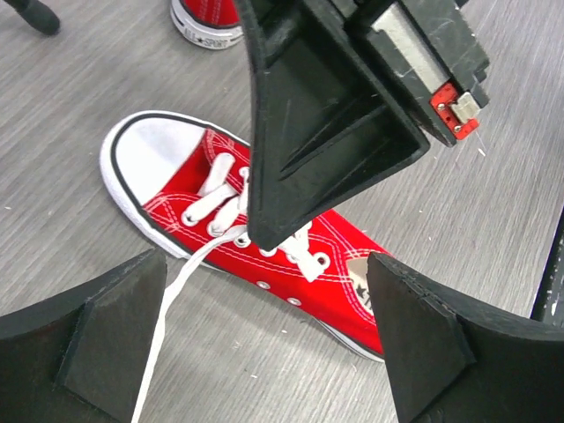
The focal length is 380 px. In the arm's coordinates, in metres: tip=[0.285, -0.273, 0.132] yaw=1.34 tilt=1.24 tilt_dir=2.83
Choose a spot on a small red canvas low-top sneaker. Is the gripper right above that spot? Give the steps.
Small red canvas low-top sneaker: at (174, 160)
Where the gripper would land: (228, 299)
Offset right in the image ~ -0.041 m
Offset up in the image ~ 0.076 m
Image right, in the arm's axes = (cos(yaw), sin(yaw)) = (cos(1.34), sin(1.34)) = (0.229, 0.973)
Image up, in the arm's axes = (-sin(yaw), cos(yaw)) = (-0.973, 0.229)
Move = offset right * image right + offset up * image up = -0.041 * (0.229, 0.973) + 0.076 * (-0.973, 0.229) = (-0.083, -0.022) m
New position = tip + move = (0.285, -0.273) + (-0.083, -0.022) = (0.202, -0.295) m
Distance to move = sqrt((-0.083)**2 + (-0.022)**2) = 0.086 m
Lined up (within 0.02 m)? 0.086 >= 0.02, so no
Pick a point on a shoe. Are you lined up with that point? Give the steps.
Shoe: at (213, 30)
Where the gripper would land: (228, 299)
Offset right in the image ~ -0.023 m
Offset up in the image ~ 0.200 m
Image right, in the arm's axes = (cos(yaw), sin(yaw)) = (cos(1.34), sin(1.34)) = (0.229, 0.973)
Image up, in the arm's axes = (-sin(yaw), cos(yaw)) = (-0.973, 0.229)
Move = offset right * image right + offset up * image up = -0.023 * (0.229, 0.973) + 0.200 * (-0.973, 0.229) = (-0.200, 0.023) m
New position = tip + move = (0.285, -0.273) + (-0.200, 0.023) = (0.085, -0.250) m
Distance to move = sqrt((-0.200)**2 + 0.023**2) = 0.201 m
Lined up (within 0.02 m)? 0.201 >= 0.02, so no
